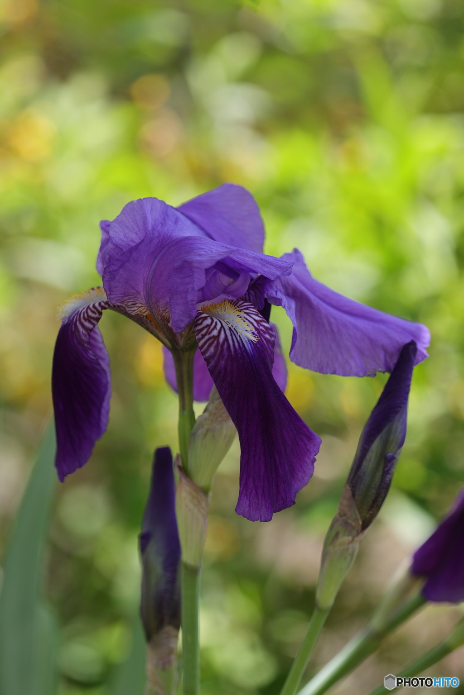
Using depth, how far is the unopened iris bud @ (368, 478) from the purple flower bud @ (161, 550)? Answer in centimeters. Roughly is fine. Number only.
7
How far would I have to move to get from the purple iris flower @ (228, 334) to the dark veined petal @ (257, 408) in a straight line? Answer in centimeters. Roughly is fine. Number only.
2
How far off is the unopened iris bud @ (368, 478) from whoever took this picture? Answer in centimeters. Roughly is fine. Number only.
28
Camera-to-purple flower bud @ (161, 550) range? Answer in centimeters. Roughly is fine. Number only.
29
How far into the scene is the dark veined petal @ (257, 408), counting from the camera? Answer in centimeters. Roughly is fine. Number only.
25
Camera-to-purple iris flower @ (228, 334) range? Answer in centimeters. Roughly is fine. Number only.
26
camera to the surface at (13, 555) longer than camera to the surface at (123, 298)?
Yes.
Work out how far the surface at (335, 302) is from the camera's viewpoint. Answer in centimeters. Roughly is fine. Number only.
29
